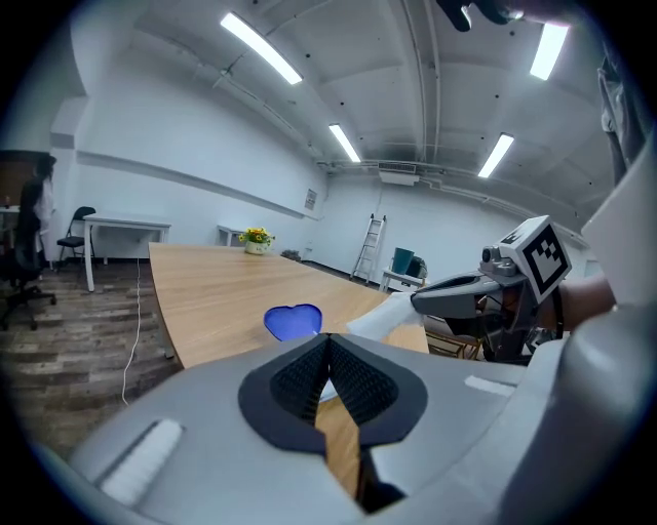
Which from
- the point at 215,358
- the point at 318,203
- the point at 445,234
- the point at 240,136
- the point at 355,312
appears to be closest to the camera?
the point at 215,358

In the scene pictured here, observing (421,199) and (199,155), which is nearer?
(199,155)

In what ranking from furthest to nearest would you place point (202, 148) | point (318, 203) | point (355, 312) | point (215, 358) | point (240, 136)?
point (318, 203)
point (240, 136)
point (202, 148)
point (355, 312)
point (215, 358)

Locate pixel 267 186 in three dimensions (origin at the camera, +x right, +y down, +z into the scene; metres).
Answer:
(-1.309, -1.568, 3.051)

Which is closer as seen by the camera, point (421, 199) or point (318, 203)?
point (421, 199)

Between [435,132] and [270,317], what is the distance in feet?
12.54

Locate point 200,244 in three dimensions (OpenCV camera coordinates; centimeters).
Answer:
(-227.5, -24.6, 230.9)

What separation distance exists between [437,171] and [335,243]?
325.6 centimetres

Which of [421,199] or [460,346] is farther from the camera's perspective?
[421,199]

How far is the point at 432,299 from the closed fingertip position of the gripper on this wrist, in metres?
0.11

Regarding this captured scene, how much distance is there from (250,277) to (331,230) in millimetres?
4238

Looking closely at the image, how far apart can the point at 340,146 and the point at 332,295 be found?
4059 mm

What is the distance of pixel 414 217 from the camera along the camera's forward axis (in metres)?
3.63

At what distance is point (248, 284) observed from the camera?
18.87 inches

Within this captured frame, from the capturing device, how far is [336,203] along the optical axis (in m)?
4.64

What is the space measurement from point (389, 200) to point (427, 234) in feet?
4.46

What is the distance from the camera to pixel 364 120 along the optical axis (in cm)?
241.2

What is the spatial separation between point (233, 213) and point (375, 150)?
11.853 ft

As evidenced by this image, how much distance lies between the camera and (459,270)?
309.1 centimetres

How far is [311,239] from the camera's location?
4859mm

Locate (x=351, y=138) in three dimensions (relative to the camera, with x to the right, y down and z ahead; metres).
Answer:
(0.524, -2.645, 2.902)

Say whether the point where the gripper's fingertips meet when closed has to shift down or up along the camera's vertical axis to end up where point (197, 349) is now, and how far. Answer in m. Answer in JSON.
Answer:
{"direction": "down", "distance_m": 0.087}

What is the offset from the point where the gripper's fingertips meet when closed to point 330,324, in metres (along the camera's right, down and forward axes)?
(-0.003, 0.113, 0.259)

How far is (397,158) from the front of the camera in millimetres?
3395

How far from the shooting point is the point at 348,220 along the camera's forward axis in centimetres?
443.1

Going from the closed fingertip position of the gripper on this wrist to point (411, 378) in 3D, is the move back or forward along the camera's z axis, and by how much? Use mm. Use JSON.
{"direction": "back", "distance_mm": 58}

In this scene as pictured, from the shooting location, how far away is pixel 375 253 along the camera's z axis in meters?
3.95
